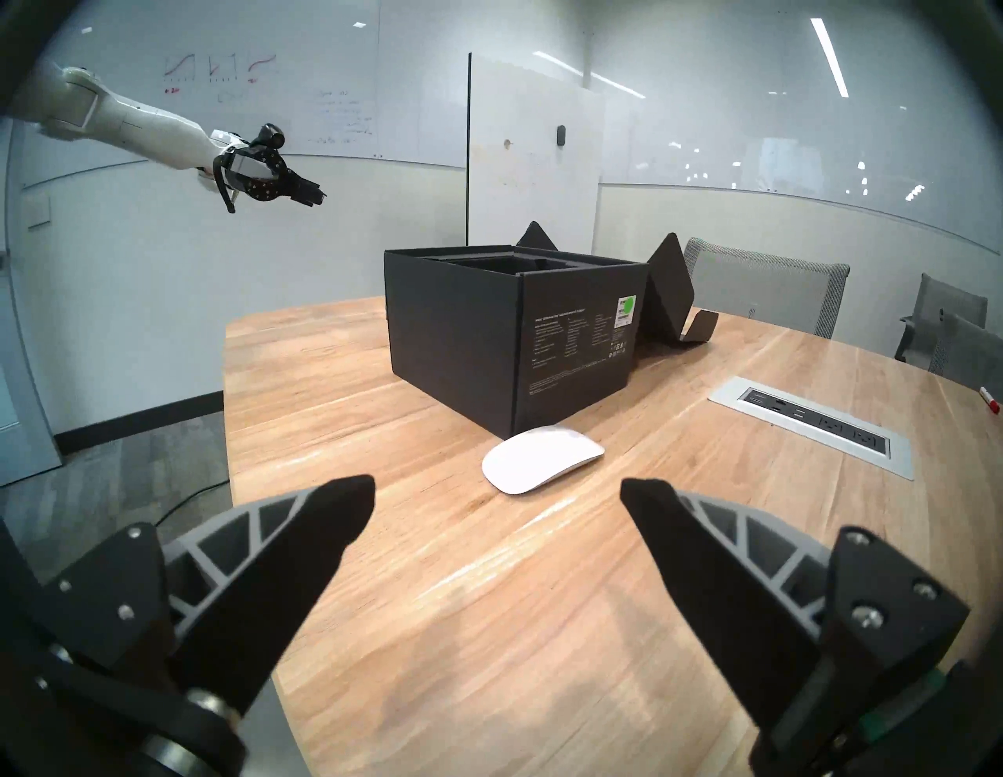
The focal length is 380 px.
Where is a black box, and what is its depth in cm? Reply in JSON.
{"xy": [517, 335], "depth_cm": 30.7}
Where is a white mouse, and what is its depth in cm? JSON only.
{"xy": [534, 457], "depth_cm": 30.7}
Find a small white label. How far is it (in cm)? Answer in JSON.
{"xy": [625, 306], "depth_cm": 40.9}
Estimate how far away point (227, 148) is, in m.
0.520
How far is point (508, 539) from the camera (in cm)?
24.7
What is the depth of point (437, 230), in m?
2.342
